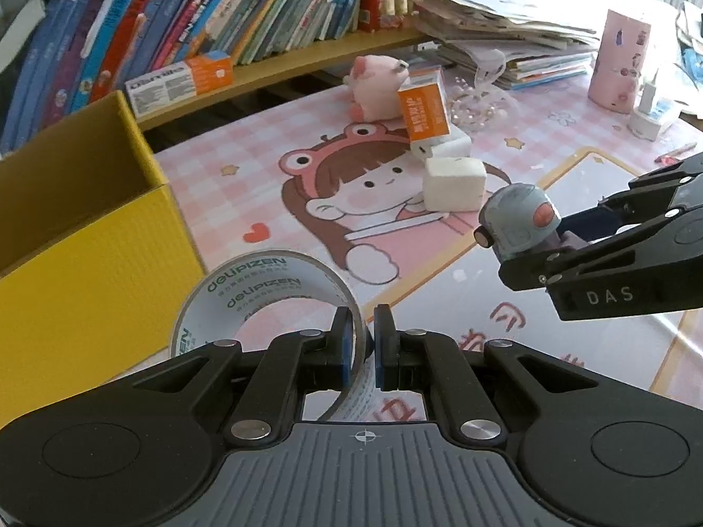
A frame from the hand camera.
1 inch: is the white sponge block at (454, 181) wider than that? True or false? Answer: true
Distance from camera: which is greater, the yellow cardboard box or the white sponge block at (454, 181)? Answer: the white sponge block
